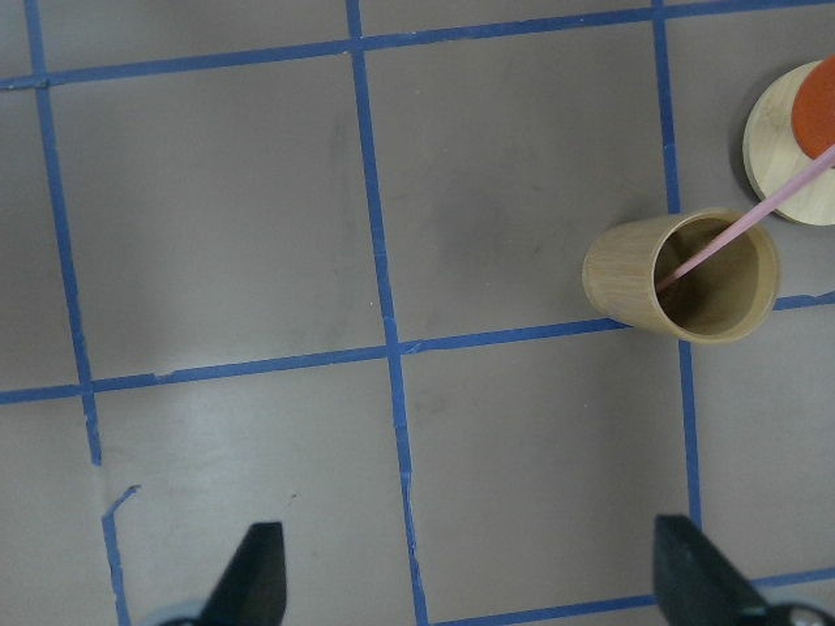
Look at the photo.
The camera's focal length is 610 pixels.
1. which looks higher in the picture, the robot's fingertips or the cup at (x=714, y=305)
The cup at (x=714, y=305).
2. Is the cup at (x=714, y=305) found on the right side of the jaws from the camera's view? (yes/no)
Yes.
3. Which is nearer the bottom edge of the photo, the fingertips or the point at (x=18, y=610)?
The point at (x=18, y=610).
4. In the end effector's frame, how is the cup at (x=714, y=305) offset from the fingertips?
18.8 cm right; 3.4 cm up; 26.1 cm forward.
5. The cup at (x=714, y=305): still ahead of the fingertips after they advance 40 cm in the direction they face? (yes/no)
No.
